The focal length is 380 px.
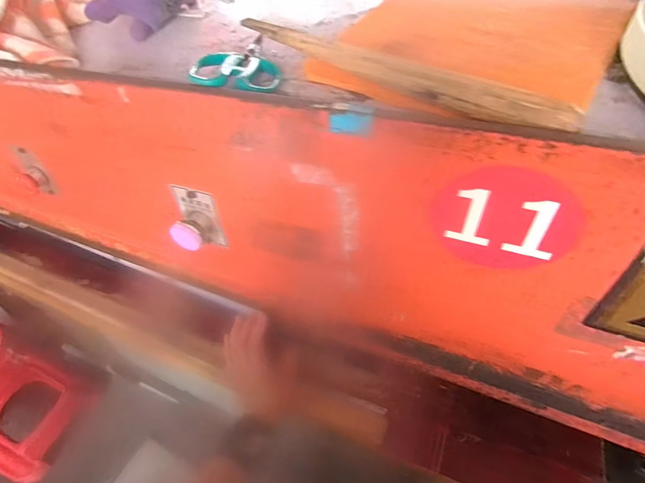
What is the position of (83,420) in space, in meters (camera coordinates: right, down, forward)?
(-0.875, 0.653, 1.303)

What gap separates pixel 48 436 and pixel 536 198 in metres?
1.613

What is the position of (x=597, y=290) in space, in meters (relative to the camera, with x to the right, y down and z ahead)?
(0.204, 0.036, 0.310)

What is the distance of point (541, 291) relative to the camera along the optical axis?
331 millimetres

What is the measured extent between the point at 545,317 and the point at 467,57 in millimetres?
241

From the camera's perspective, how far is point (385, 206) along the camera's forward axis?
329 millimetres

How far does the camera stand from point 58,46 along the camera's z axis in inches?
17.26

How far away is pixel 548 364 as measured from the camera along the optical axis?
0.393 meters

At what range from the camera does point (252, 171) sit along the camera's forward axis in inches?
13.87

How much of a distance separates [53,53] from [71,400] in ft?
4.356

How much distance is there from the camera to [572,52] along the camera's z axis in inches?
13.61

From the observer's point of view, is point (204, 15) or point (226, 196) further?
point (204, 15)

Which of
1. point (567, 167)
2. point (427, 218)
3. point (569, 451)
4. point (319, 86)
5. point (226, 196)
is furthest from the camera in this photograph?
point (569, 451)

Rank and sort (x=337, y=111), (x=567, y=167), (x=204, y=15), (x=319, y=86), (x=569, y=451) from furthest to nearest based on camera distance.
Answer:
(x=204, y=15) → (x=569, y=451) → (x=319, y=86) → (x=337, y=111) → (x=567, y=167)

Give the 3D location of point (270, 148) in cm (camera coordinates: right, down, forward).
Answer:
(-4.7, -8.1, 32.7)

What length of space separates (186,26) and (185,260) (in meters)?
0.322

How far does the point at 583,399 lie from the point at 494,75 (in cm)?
32.6

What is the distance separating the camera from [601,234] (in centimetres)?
27.6

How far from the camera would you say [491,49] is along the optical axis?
1.203ft

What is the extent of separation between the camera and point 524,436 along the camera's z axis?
0.483 metres

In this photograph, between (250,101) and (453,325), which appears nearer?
(250,101)

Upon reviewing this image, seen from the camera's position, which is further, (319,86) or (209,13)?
(209,13)

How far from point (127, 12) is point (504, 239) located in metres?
0.487
